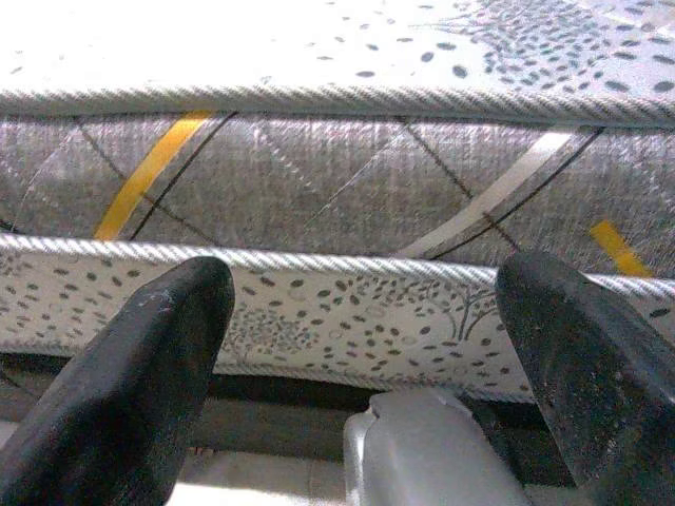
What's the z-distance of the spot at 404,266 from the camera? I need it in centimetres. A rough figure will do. 18cm
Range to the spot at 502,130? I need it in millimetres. 157mm
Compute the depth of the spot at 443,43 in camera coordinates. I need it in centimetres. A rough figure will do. 19cm
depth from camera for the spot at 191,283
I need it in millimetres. 81mm
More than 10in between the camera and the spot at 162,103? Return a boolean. false
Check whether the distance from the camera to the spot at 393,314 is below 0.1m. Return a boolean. false
